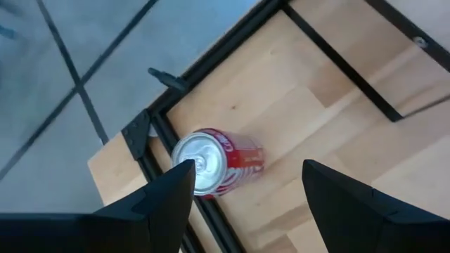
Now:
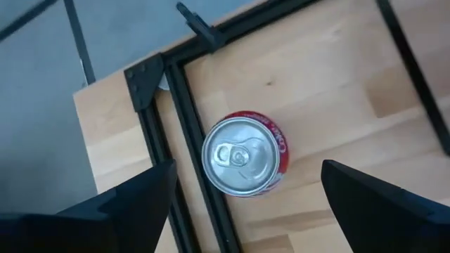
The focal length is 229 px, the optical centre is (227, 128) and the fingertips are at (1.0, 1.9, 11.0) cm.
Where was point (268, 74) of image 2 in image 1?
[231, 100]
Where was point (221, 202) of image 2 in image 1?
[219, 219]
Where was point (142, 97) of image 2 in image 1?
[138, 147]
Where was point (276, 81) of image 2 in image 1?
[239, 103]
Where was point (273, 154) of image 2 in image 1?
[221, 154]
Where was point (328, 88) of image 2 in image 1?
[279, 96]
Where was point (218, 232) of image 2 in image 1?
[223, 248]
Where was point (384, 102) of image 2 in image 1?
[326, 93]
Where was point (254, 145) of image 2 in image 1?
[207, 151]
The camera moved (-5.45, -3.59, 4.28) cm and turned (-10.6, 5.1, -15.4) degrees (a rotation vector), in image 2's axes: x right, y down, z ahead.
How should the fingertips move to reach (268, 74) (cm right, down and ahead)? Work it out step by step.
In image 1: (231, 100)
Lens distortion: small
Without the rotation = (231, 100) rotated by (10.6, -5.1, 15.4) degrees = (224, 55)
Shift in x = 224 − 268 = -44 px
Pixels from centre = 224 − 227 = -3 px
Depth = (focal length × move right − pixels from centre × move ahead) ÷ shift = (229 × (-5.45) − (-3) × 4.28) ÷ (-44) = (-1248.05 − (-12.84)) ÷ (-44) = -1235.21 ÷ (-44) = 28.1 cm
Right of the camera ≈ 5.2 cm
Down from the camera ≈ -6.7 cm
Offset = (right, down, depth) − fingertips = (5.2, -6.7, 28.1) − (1.0, 1.9, 11.0) = (4.2, -8.6, 17.1) cm
Would closing now pinch that exact spot? no
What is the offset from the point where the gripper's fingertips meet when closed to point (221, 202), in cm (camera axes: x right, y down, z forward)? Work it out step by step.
In image 1: (219, 219)
Lens distortion: small
Without the rotation = (219, 219) rotated by (10.6, -5.1, 15.4) degrees = (182, 166)
Shift in x = 182 − 221 = -39 px
Pixels from centre = 182 − 227 = -45 px
Depth = (focal length × move right − pixels from centre × move ahead) ÷ shift = (229 × (-5.45) − (-45) × 4.28) ÷ (-39) = (-1248.05 − (-192.6)) ÷ (-39) = -1055.45 ÷ (-39) = 27.1 cm
Right of the camera = (x − centre x) × depth ÷ focal length = (221 − 227) × 27.1 ÷ 229 = -0.7 cm
Down from the camera = (y − centre y) × depth ÷ focal length = (202 − 128) × 27.1 ÷ 229 = 8.8 cm
Offset = (right, down, depth) − fingertips = (-0.7, 8.8, 27.1) − (1.0, 1.9, 11.0) = (-1.7, 6.9, 16.1) cm
Would closing now pinch that exact spot? no
